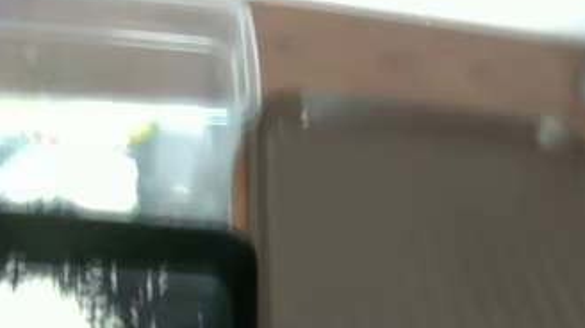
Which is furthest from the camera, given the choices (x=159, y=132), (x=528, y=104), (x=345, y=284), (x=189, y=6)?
(x=528, y=104)

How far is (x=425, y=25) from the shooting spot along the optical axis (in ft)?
2.125

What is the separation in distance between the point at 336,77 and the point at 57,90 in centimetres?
23.9

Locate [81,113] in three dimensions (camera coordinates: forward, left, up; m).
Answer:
(0.423, 0.153, 0.036)

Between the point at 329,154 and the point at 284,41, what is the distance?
6.57 inches

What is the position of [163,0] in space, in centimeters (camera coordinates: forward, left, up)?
(38.7, 8.5, 10.6)

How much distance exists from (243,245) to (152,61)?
163 mm

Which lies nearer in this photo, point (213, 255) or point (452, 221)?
point (213, 255)

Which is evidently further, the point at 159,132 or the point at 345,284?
the point at 159,132

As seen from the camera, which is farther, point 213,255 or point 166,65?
point 166,65

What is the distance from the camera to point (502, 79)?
0.587 meters

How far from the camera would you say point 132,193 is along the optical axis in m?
0.351

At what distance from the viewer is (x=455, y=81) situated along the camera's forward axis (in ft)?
1.865

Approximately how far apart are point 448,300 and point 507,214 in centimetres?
10.6

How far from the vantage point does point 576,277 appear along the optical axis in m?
0.396

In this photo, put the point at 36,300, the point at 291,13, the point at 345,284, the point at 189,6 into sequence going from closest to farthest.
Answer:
the point at 36,300 < the point at 345,284 < the point at 189,6 < the point at 291,13

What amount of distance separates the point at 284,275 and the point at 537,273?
0.579ft

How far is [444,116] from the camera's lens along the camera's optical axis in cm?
50.5

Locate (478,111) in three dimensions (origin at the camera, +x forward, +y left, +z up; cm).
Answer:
(51.8, -16.5, 4.6)

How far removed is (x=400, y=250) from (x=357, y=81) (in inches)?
7.98

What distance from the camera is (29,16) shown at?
1.266ft

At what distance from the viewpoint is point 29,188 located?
341 mm

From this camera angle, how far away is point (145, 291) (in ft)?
1.076
